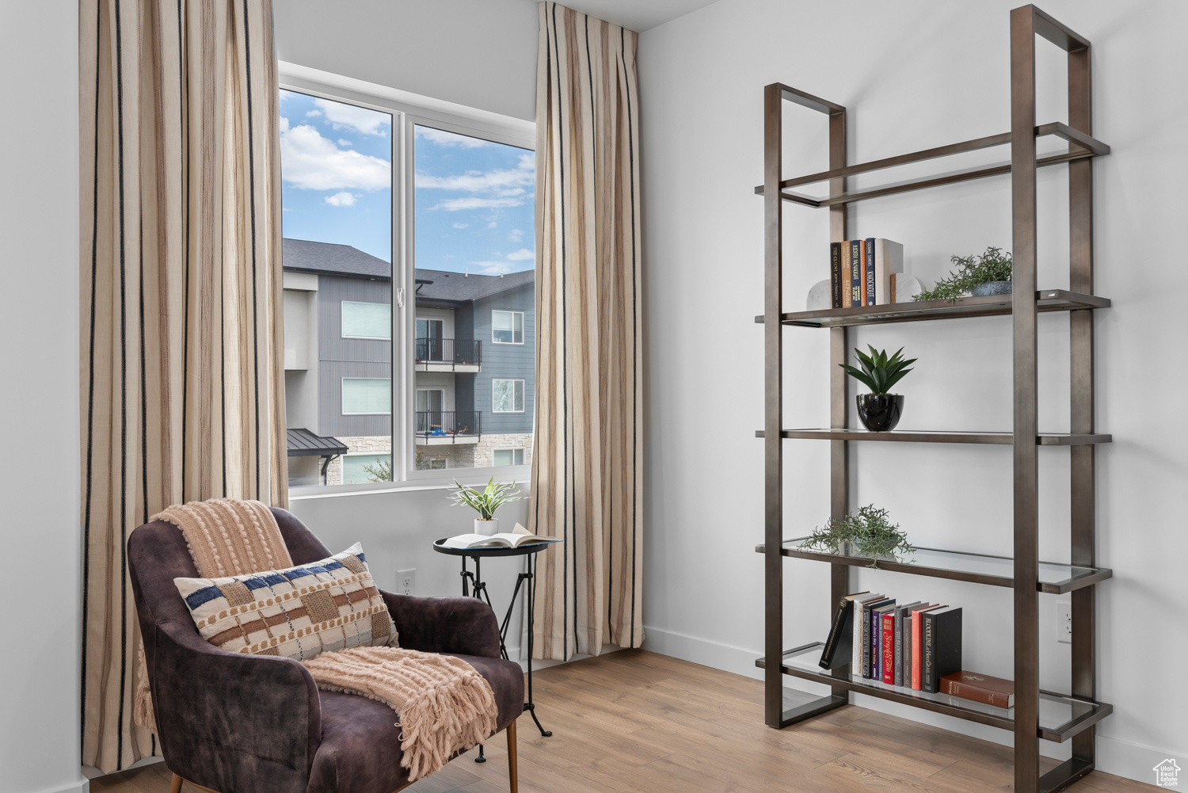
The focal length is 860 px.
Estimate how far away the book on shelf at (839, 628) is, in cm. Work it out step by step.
Opposite edges: (853, 595), (829, 669)
Actual size ≈ 26.5 cm
Apparent size = √((853 − 829)² + (669 − 595)²) = 78 px
Distance from the camera = focal length × actual size / apparent size = 860 × 26.5 / 78 = 292.2 cm
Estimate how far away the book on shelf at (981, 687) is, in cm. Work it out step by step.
Opposite edges: (939, 679), (1013, 696)
Actual size ≈ 23.2 cm
Apparent size = √((1013 − 939)² + (696 − 679)²) = 76 px
Distance from the camera = focal length × actual size / apparent size = 860 × 23.2 / 76 = 262.5 cm
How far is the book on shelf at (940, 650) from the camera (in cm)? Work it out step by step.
Opposite edges: (939, 608), (938, 692)
Actual size ≈ 26.1 cm
Apparent size = √((939 − 938)² + (692 − 608)²) = 84 px
Distance from the camera = focal length × actual size / apparent size = 860 × 26.1 / 84 = 267.2 cm
